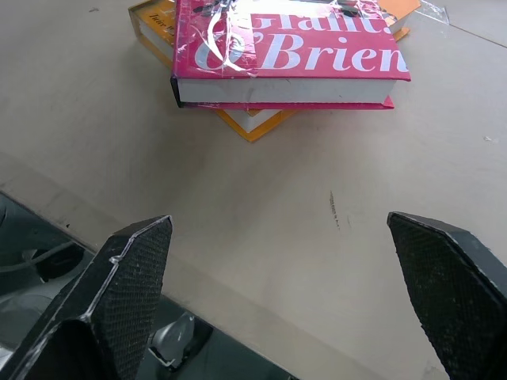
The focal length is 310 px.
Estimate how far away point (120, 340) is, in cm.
6.4
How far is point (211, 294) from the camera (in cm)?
17.9
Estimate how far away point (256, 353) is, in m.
0.175
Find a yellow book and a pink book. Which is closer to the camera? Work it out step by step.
Yellow book: pixel (152, 16), depth ≈ 24.8 cm
Pink book: pixel (247, 53), depth ≈ 19.3 cm
Depths: 19.3 < 24.8
Closer to the camera: pink book
